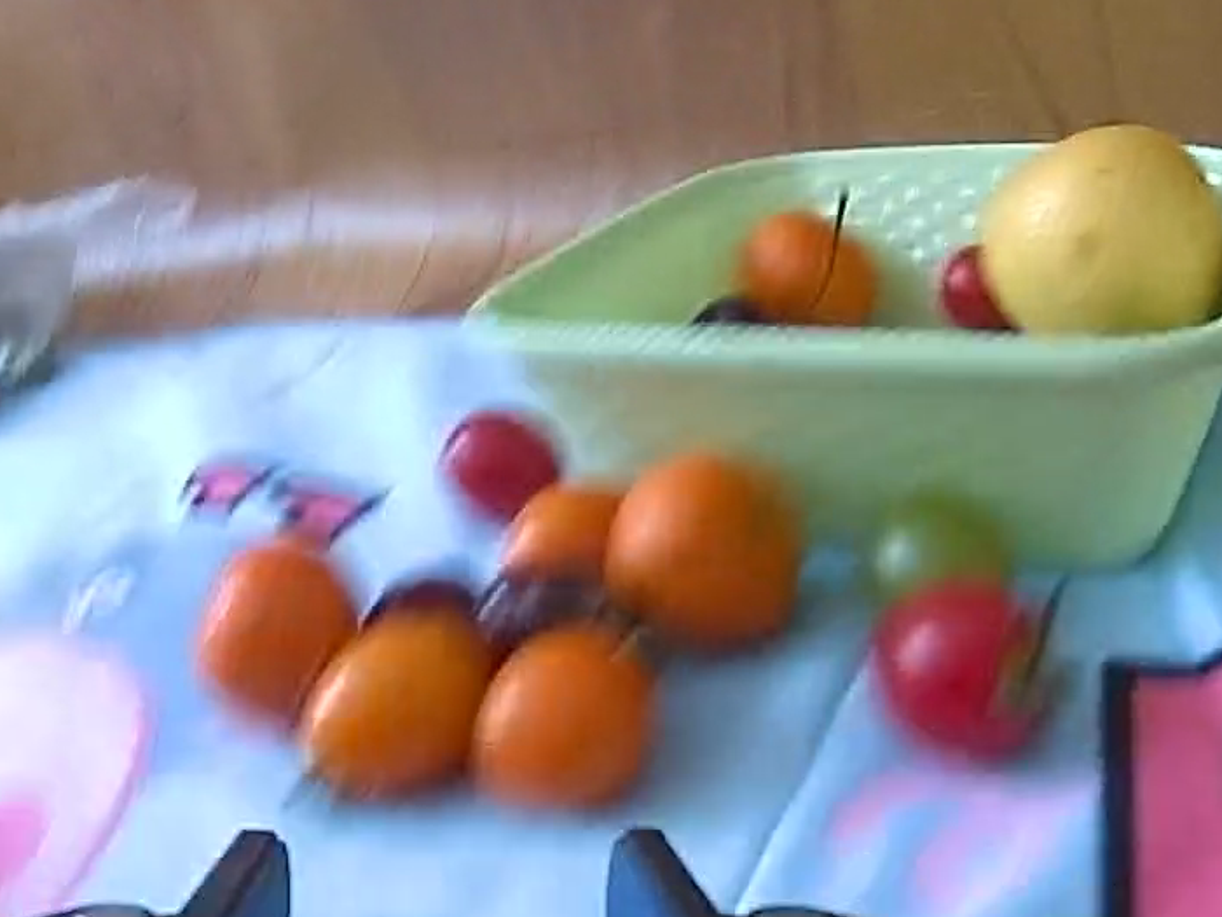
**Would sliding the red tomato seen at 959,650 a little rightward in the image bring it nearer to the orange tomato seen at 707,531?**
no

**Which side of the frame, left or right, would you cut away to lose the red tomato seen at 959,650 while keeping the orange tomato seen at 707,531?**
right

